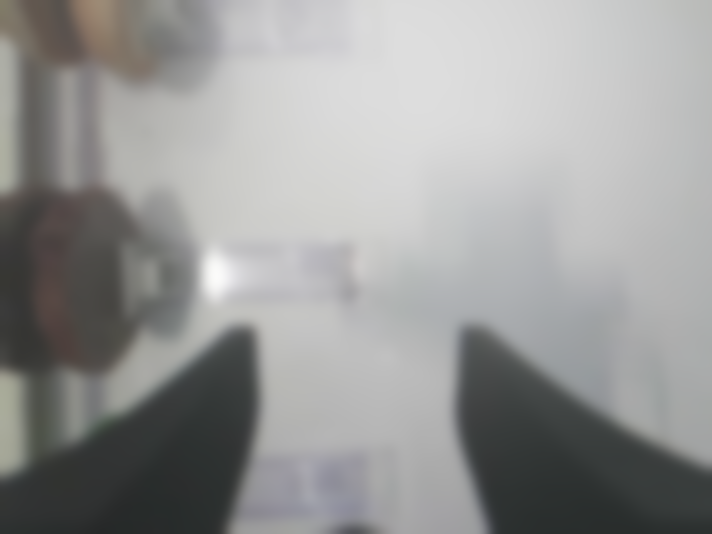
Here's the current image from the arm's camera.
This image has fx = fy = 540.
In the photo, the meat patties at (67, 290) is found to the left of the gripper.
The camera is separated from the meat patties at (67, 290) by 229 millimeters.
